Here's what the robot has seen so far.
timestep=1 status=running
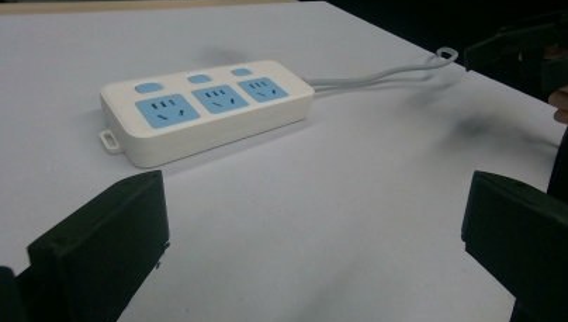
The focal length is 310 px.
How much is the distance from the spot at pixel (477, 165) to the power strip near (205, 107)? Roughly 268 mm.
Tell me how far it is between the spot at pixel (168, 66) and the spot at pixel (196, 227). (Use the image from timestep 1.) Roughly 202 mm.
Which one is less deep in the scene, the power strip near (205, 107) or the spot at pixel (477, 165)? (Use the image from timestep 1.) The power strip near (205, 107).
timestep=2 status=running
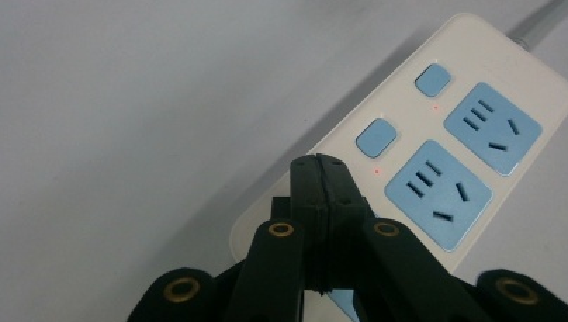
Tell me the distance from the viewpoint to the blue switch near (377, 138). Roughly 128 mm.
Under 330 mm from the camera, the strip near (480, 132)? Yes.
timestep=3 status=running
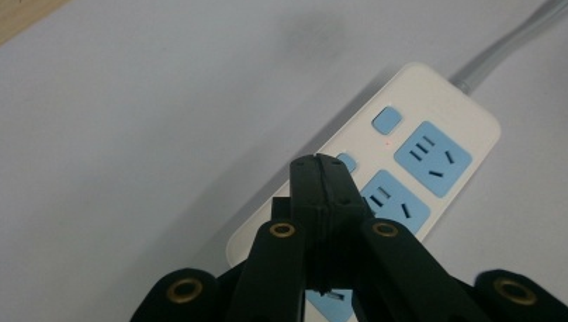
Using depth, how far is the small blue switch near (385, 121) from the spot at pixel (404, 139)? Roughly 15 mm.
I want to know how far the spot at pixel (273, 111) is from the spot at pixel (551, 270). Roughly 198 mm.
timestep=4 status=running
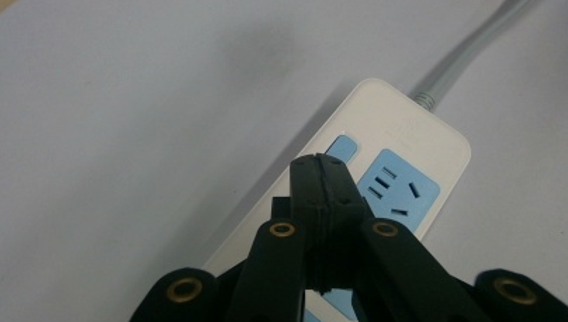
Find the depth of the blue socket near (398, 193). Roughly 147 mm.
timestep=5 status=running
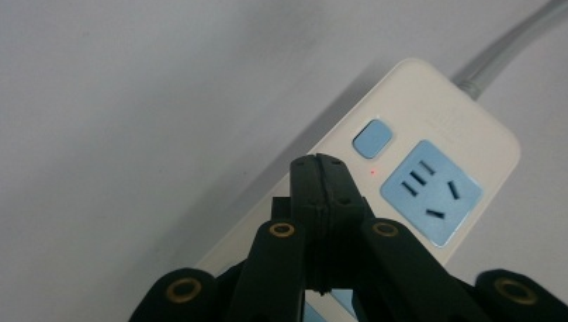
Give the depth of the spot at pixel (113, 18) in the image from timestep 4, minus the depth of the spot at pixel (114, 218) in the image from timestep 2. 68 mm.
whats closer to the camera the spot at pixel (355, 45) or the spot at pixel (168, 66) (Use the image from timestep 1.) The spot at pixel (168, 66).
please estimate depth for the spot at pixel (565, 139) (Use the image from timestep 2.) Roughly 167 mm.
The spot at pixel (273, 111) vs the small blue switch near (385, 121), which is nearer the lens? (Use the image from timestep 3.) The small blue switch near (385, 121).
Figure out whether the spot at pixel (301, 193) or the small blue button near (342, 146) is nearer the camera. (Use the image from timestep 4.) The spot at pixel (301, 193).
